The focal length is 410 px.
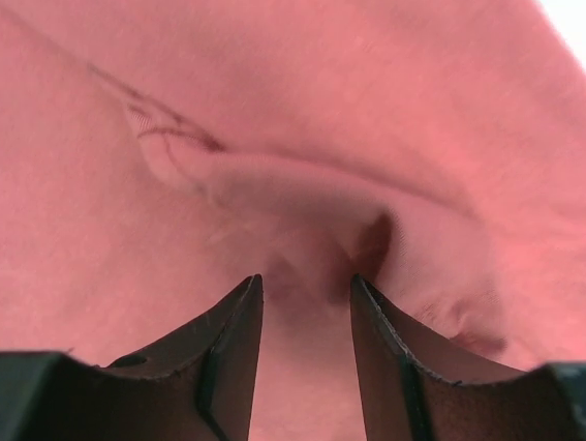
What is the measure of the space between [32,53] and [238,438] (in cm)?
13.0

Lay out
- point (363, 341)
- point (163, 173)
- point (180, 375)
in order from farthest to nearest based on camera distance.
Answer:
point (163, 173) > point (363, 341) > point (180, 375)

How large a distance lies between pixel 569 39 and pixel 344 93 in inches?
3.20

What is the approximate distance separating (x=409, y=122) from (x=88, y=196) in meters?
0.118

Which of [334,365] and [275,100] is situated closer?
[275,100]

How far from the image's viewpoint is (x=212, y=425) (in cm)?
7.3

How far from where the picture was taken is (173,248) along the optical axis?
0.155m

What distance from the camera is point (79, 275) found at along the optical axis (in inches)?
6.17

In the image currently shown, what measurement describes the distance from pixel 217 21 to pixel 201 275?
90 mm

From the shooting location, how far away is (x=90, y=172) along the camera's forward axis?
5.69 inches

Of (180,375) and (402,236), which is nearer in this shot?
(180,375)

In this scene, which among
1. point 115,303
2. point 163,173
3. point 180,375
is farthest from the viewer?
point 115,303

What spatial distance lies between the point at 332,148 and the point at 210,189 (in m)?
0.045

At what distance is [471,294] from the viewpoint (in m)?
0.161

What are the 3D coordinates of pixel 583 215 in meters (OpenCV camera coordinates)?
(0.119, -0.002, 0.161)

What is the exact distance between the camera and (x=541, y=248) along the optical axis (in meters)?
0.165

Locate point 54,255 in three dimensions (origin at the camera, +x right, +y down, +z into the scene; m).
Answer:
(-0.089, 0.013, 0.153)

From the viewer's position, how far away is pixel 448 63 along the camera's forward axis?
139mm

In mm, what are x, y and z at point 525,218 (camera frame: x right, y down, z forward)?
(94, -1, 160)

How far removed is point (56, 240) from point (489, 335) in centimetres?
17.7

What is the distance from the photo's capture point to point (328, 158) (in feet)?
0.485

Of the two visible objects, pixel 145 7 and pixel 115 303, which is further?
pixel 115 303

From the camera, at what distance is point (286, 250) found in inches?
5.98
